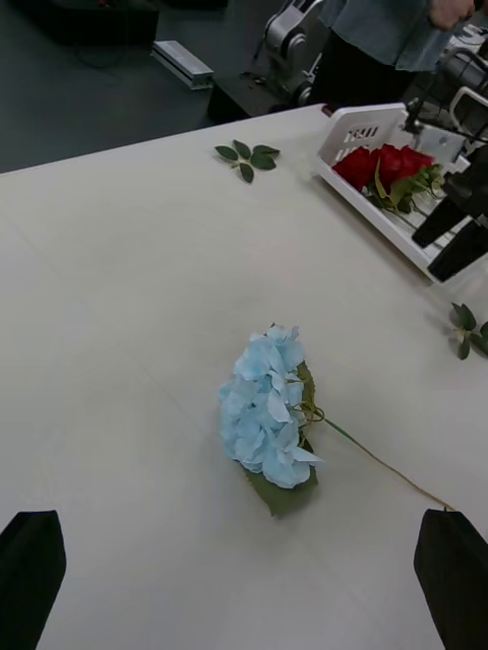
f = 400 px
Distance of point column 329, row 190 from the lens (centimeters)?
76.6 cm.
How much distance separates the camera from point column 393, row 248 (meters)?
0.724 m.
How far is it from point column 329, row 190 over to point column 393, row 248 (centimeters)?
16.6 cm.
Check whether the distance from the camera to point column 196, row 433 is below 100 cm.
Yes.
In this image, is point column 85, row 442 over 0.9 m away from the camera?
No.
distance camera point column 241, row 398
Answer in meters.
0.381 m.
